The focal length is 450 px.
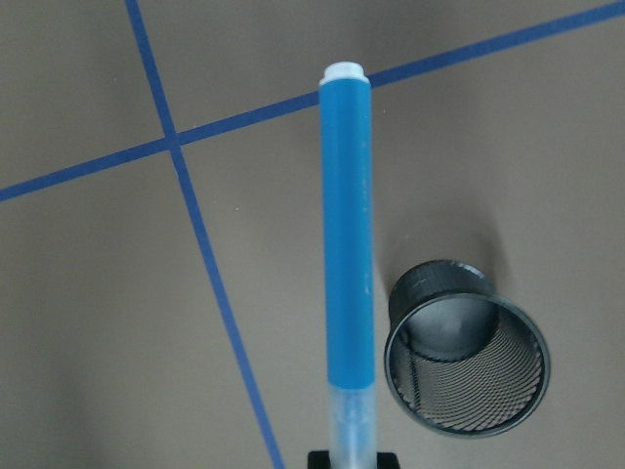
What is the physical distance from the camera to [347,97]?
0.396ft

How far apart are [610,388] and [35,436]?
0.52 meters

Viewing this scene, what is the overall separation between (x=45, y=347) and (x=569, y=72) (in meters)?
0.50

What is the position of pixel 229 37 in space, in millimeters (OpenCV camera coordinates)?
(-65, -152, 350)

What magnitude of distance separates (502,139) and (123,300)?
34.3 cm

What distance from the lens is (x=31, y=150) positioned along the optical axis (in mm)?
400

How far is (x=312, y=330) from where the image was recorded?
37.6 cm

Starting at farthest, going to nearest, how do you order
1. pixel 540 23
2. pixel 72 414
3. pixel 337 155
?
1. pixel 72 414
2. pixel 540 23
3. pixel 337 155

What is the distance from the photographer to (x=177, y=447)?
0.42 m

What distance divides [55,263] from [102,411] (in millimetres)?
149

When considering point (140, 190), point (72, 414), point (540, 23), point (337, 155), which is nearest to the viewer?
point (337, 155)

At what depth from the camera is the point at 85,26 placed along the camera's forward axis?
1.219ft

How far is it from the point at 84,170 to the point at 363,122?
0.34m

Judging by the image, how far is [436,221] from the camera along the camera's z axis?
343 millimetres

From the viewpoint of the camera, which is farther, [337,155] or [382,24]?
[382,24]

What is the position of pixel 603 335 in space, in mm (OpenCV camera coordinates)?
(216, 76, 334)

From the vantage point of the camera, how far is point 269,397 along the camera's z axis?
394 millimetres

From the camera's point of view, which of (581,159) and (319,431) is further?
(319,431)

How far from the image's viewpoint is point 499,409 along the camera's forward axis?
10.87 inches

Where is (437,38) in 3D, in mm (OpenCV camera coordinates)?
(90, -139, 322)

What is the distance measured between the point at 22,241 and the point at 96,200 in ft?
0.29

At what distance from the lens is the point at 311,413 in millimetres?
389

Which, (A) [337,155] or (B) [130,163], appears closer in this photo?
(A) [337,155]
